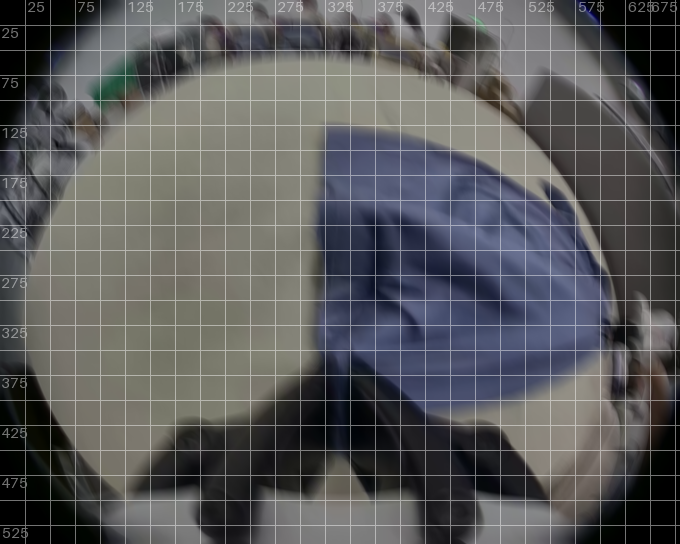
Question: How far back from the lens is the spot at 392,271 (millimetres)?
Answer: 139 millimeters

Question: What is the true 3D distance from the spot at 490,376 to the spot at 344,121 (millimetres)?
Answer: 339 millimeters

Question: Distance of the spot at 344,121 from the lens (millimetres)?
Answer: 225 millimeters

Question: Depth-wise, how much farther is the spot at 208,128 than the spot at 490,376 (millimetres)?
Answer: 69 millimeters

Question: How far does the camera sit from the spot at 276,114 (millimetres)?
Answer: 219 millimeters

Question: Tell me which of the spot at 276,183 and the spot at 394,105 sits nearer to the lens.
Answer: the spot at 276,183

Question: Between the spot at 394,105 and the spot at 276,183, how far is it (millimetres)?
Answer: 305 millimeters

